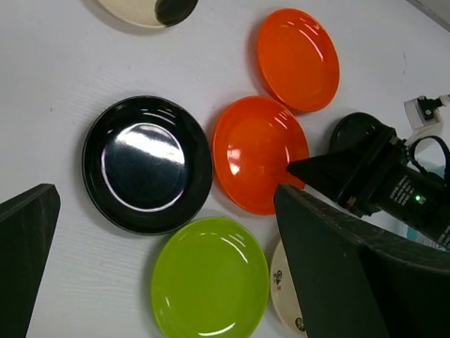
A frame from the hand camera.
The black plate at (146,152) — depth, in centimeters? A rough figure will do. I'd estimate 41 cm.
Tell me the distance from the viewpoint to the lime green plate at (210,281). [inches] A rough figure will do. 16 in, roughly.
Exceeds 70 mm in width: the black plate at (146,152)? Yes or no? Yes.
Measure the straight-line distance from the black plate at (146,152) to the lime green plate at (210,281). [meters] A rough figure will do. Best guess: 0.16 m.
